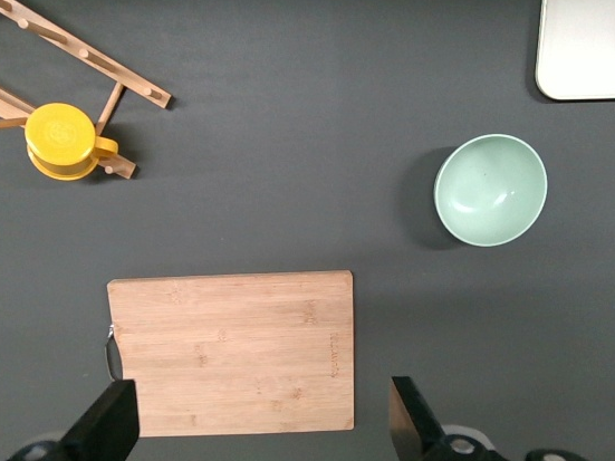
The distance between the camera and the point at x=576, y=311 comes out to 0.614 m.
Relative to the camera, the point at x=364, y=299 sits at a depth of 0.599 m.
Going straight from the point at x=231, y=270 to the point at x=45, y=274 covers 0.256 m.
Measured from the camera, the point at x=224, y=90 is 0.541 m away.
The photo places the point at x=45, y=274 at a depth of 0.575 m.
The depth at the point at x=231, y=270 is 0.585 m.
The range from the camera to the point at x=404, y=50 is 0.541 m.
